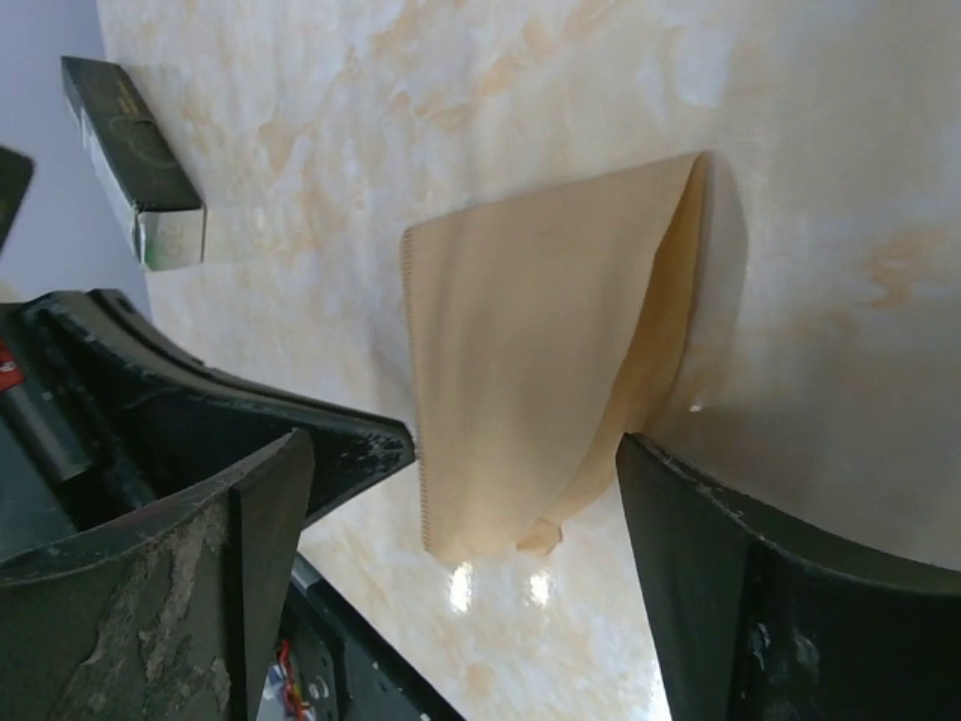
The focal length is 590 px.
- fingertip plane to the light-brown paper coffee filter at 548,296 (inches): 1
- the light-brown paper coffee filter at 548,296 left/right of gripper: right
